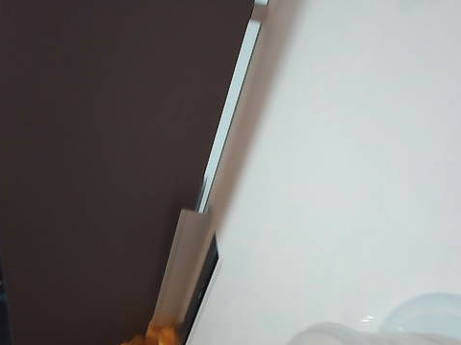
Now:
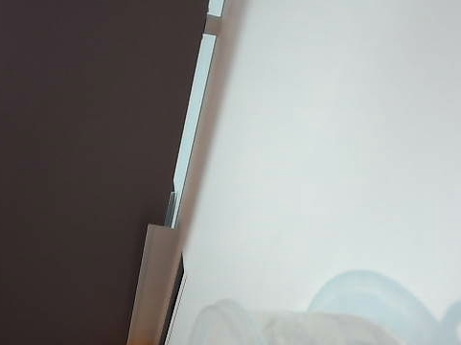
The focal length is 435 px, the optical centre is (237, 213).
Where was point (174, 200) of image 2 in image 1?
[205, 185]
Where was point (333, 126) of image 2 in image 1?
[418, 149]
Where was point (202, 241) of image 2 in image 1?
[242, 230]
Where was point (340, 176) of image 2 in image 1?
[427, 199]
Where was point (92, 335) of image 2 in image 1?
[118, 312]
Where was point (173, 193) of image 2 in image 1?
[205, 177]
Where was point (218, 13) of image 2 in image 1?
[265, 1]
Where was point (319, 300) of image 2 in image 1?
[399, 312]
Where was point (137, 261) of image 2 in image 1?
[166, 243]
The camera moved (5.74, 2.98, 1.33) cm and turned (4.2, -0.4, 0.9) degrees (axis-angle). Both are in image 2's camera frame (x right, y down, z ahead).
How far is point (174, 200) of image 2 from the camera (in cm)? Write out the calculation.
In image 1: (205, 185)
Lens distortion: small
With the camera's turn undone = (205, 185) rotated by (-4.2, 0.4, -0.9) degrees = (208, 217)
Disparity in x = 208 - 174 = 34 px
Pixels from centre = 208 - 237 = -29 px
Depth = (focal length × move right - pixels from centre × move ahead) / disparity = (435 × 5.74 - (-29) × 1.33) / 34 = (2496.9 - (-38.57)) / 34 = 2535.47 / 34 = 74.6 cm
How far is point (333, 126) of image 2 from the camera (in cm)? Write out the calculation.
In image 1: (418, 149)
Lens distortion: small
With the camera's turn undone = (418, 149) rotated by (-4.2, 0.4, -0.9) degrees = (419, 178)
Disparity in x = 419 - 333 = 86 px
Pixels from centre = 419 - 237 = 182 px
Depth = (focal length × move right - pixels from centre × move ahead) / disparity = (435 × 5.74 - 182 × 1.33) / 86 = (2496.9 - 242.06) / 86 = 2254.84 / 86 = 26.2 cm
